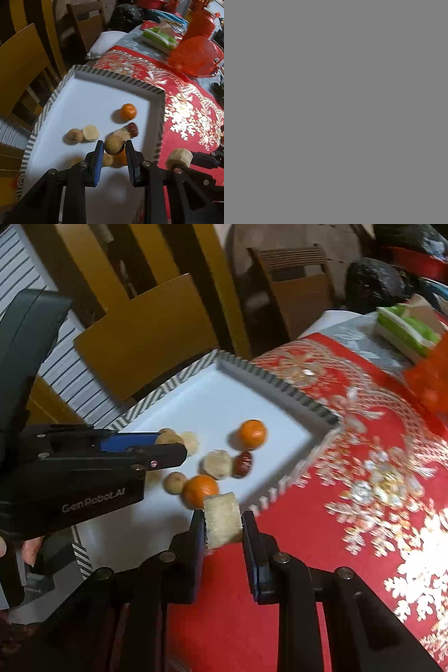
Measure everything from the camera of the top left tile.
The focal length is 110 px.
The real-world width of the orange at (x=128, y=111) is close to 3.3 cm.
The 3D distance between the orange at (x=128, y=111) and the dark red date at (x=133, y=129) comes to 3.5 cm.
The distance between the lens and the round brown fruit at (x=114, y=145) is 11.3 cm.
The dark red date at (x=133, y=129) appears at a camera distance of 19.3 cm.
